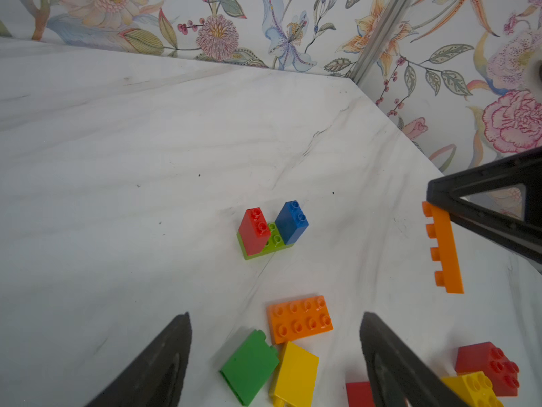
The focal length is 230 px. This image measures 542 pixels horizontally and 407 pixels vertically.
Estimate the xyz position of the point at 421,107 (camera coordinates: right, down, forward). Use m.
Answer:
(0.414, -0.248, 0.607)

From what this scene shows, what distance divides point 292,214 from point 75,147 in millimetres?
255

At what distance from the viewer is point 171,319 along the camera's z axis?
200mm

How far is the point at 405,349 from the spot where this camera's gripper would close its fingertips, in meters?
0.047

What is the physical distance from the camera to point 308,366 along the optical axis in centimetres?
19.7

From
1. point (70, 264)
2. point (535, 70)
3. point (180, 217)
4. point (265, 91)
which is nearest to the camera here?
point (535, 70)

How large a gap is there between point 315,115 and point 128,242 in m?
0.409

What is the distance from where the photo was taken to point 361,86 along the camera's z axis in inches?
29.35

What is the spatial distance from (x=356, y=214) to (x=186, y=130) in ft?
0.922

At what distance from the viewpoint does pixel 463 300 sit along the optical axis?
1.053 ft

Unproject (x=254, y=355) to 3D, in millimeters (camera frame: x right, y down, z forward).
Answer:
(-13, 116, 190)

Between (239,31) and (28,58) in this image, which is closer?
(28,58)

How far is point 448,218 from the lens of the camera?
148mm

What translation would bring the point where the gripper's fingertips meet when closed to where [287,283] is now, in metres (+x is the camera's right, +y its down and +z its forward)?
(0.015, 0.033, 0.155)

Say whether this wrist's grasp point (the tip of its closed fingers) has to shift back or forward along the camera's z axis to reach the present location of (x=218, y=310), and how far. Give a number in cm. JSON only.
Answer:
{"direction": "forward", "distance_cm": 11.9}

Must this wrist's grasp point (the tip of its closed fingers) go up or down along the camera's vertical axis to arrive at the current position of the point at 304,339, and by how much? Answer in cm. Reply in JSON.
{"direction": "down", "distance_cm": 7.5}

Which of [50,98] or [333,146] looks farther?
[333,146]

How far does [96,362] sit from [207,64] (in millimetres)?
470

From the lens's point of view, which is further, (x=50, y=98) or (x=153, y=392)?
(x=50, y=98)

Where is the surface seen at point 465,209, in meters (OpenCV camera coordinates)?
(0.119, 0.003, 0.136)

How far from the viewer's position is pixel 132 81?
0.358 meters

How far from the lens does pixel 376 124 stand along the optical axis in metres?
0.560

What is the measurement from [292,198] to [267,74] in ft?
1.107

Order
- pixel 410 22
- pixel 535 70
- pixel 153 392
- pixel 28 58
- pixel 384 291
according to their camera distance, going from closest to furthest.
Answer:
pixel 153 392
pixel 535 70
pixel 384 291
pixel 28 58
pixel 410 22

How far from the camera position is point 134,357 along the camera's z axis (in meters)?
0.179

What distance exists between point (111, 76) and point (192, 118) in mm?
134

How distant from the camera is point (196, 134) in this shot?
0.338 meters
